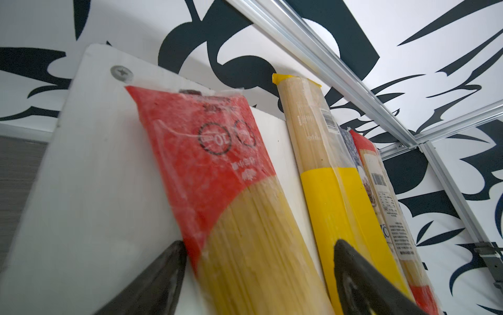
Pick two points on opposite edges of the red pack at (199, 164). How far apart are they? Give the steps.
Physical span ≈ 7.1 cm
Opposite edges: (162, 178), (262, 141)
Span in the image = √((262 - 162)² + (178 - 141)²) = 107 px
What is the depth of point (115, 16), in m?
0.203
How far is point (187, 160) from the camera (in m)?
0.097
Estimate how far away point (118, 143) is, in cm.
9.7
